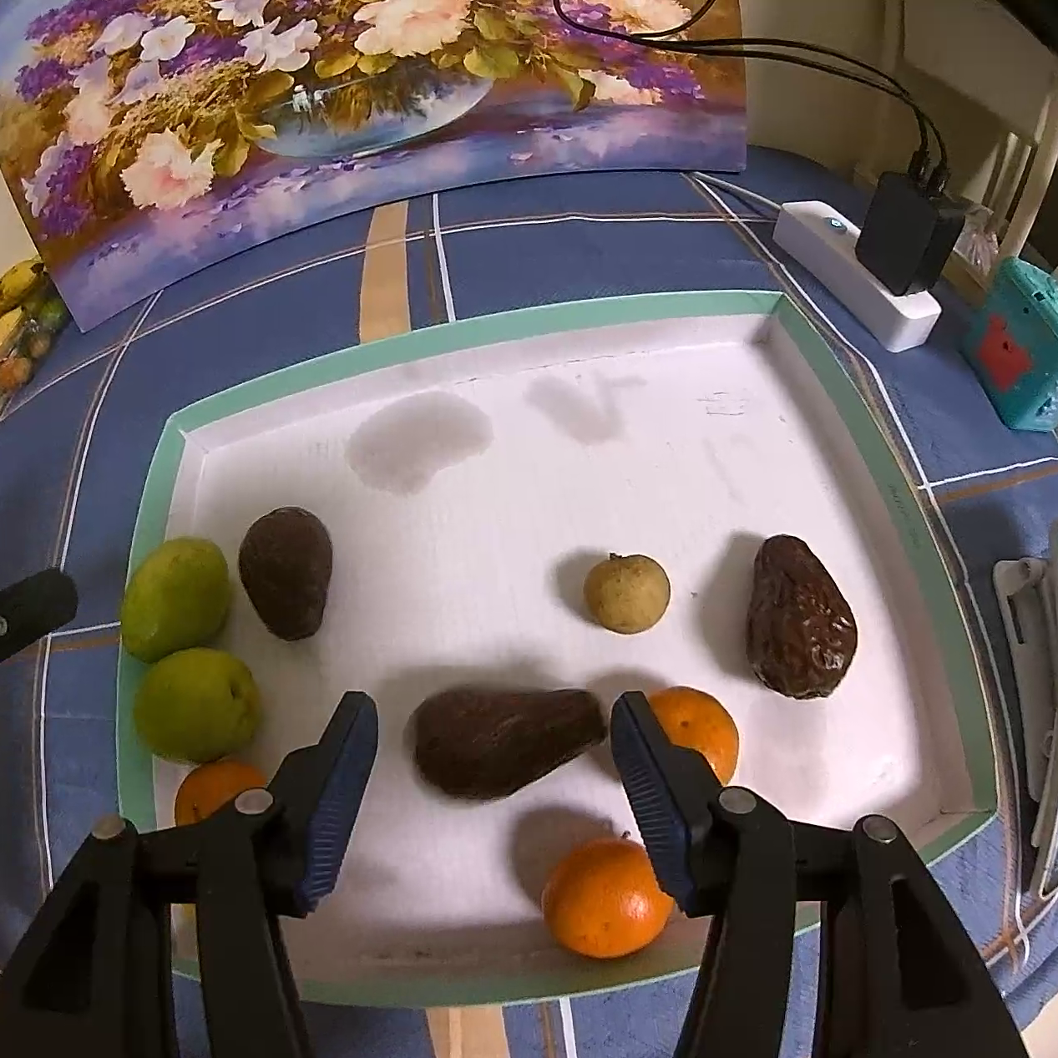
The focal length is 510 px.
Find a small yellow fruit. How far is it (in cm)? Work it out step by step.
Location: (627, 593)
Edge pixels: (583, 592), (670, 596)
Size in pixels = sqrt((670 - 583)**2 + (596 - 592)**2) = 87 px
Real size ~ 2.7 cm
Depth = focal length * real size / size in pixels = 510 * 2.7 / 87 = 15.8 cm
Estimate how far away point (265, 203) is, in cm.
28.1
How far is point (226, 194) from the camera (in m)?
0.267
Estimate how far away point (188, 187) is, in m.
0.252
